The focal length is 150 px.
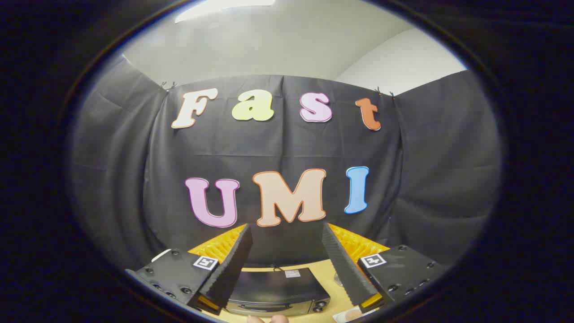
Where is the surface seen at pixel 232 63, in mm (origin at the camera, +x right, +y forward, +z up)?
(-845, 1468, 1733)

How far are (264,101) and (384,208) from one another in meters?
1.103

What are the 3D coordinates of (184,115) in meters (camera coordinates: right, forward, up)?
(-0.648, 0.672, 0.367)

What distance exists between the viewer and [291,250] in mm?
673

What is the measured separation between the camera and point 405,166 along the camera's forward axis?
32.41 inches

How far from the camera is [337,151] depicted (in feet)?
2.536

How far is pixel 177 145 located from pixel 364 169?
1.093 metres

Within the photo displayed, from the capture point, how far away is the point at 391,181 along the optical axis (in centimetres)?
84.7

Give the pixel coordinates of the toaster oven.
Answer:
(277,291)

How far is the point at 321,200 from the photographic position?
720mm

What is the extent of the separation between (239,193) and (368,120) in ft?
3.067

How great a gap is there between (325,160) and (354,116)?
41.2cm

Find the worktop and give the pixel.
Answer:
(334, 287)

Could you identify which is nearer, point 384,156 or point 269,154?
point 269,154

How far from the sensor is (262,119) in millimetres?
738

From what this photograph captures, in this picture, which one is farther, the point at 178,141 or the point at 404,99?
the point at 404,99

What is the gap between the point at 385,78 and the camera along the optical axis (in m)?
0.998

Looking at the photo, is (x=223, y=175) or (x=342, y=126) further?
(x=342, y=126)

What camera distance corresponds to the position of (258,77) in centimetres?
77.4
